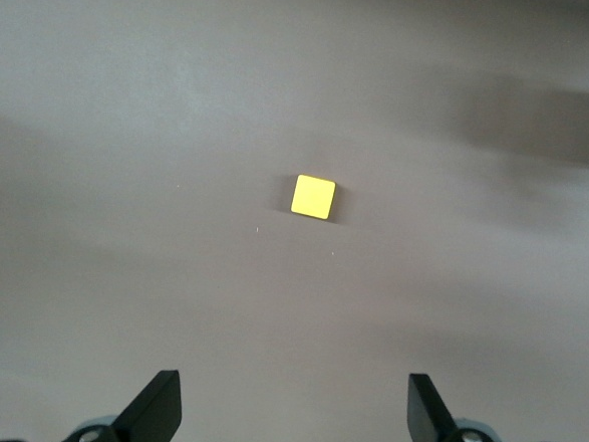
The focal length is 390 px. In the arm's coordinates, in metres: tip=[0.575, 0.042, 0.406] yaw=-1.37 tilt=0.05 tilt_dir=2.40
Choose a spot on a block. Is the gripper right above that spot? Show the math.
Block: at (313, 192)
Going straight down, the gripper lands at: (326, 240)
Gap right in the image ≈ -0.015 m
Gap up in the image ≈ 0.072 m
Image right, in the arm's axes = (cos(yaw), sin(yaw)) = (cos(-1.37), sin(-1.37)) = (0.199, -0.980)
Image up, in the arm's axes = (-sin(yaw), cos(yaw)) = (0.980, 0.199)
Move = gap right × image right + gap up × image up = -0.015 × (0.199, -0.980) + 0.072 × (0.980, 0.199) = (0.068, 0.029) m
Goal = tip + move = (0.575, 0.042) + (0.068, 0.029) = (0.643, 0.071) m
Distance to move = √(0.068² + 0.029²) = 0.074 m
Lined up (within 0.02 m)? 0.074 ≥ 0.02, so no
